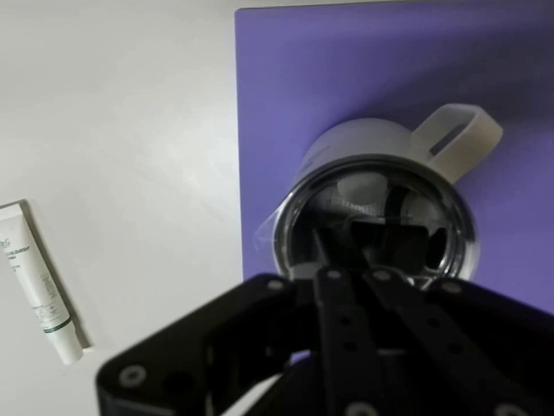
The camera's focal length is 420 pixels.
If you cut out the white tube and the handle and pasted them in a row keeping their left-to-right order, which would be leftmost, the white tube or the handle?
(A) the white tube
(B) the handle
(A) the white tube
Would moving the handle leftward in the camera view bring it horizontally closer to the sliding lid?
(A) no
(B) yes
(B) yes
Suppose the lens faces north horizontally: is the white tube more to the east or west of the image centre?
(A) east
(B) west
(B) west
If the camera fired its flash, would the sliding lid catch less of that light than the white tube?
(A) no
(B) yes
(A) no
